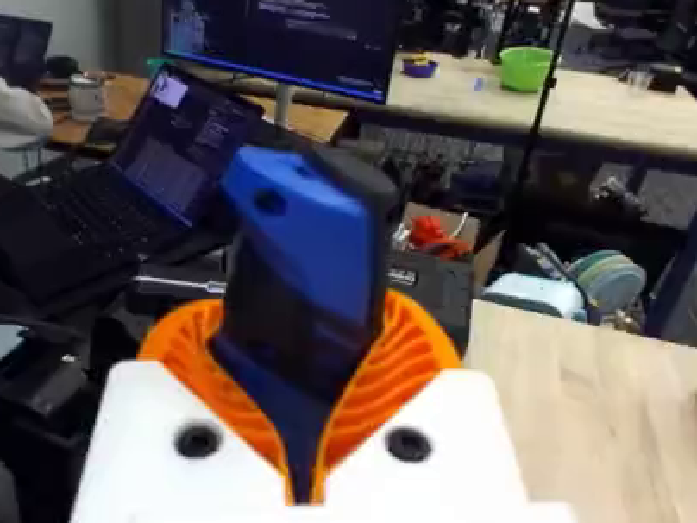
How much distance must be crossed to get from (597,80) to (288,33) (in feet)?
5.356

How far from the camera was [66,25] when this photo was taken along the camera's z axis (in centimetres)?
237.7

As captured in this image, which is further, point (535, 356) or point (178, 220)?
point (178, 220)

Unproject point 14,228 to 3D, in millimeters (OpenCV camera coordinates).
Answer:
(-496, -49, 893)

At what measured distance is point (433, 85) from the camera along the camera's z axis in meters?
2.214

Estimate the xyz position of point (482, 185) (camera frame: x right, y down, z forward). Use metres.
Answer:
(0.556, -0.320, 2.741)

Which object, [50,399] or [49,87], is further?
[49,87]

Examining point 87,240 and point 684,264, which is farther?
point 684,264

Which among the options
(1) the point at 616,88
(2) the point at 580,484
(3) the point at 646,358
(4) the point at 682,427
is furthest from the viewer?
(1) the point at 616,88

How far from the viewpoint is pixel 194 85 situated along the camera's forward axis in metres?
0.975

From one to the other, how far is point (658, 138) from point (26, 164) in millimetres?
2492

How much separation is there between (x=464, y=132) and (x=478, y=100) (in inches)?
7.86

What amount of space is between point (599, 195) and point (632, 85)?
568mm

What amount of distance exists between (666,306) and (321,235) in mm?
2093

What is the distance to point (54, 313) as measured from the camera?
2.476ft

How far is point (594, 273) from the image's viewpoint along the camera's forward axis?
1.052 m

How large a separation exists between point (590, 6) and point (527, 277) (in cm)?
574.7

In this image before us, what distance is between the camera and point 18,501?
0.375 meters

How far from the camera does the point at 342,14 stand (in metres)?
1.338

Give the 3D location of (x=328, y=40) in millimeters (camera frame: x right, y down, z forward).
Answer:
(-45, -477, 1370)

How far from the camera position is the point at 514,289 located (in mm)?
924

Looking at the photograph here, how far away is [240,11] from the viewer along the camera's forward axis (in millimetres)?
1415

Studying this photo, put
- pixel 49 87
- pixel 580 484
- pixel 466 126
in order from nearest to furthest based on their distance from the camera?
1. pixel 580 484
2. pixel 49 87
3. pixel 466 126
